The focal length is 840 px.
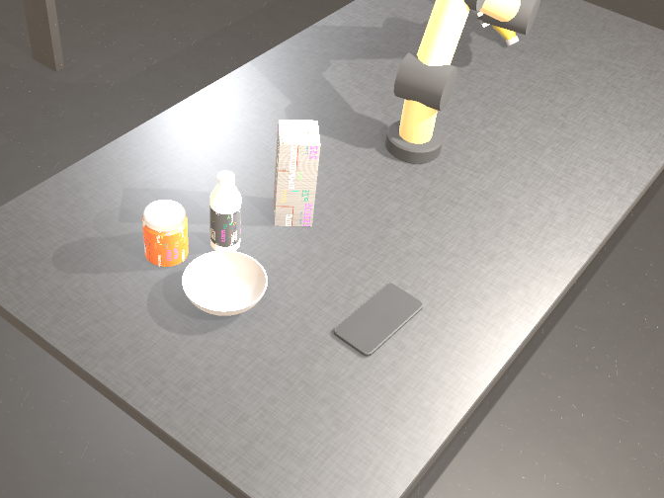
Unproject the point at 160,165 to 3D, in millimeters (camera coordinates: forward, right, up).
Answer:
(1658, -339, 165)

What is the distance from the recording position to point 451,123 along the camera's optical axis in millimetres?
1856

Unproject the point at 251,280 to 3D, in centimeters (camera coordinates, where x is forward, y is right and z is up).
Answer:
(143.5, -13.7, -5.3)

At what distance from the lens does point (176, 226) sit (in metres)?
1.401

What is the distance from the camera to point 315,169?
1.475 m

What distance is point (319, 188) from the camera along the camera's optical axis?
165.2 cm

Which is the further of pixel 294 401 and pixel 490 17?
pixel 490 17

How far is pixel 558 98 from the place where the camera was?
6.459 ft

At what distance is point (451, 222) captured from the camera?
5.293ft

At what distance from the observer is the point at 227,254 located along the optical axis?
144.3cm

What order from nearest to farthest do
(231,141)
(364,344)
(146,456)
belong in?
(364,344) → (231,141) → (146,456)

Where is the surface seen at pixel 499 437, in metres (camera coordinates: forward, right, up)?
(2.050, 0.403, -0.453)

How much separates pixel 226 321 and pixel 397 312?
0.937 feet

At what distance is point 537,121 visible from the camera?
189.2 centimetres

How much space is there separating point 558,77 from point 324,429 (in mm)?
1176

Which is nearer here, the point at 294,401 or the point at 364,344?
the point at 294,401

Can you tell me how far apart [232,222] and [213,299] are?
0.140 metres

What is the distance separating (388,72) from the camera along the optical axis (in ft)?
6.512

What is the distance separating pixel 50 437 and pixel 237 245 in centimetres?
77.8

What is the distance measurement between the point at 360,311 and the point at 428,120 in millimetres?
479

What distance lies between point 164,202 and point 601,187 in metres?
0.888

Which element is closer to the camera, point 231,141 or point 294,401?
point 294,401

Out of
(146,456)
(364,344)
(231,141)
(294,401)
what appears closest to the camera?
(294,401)
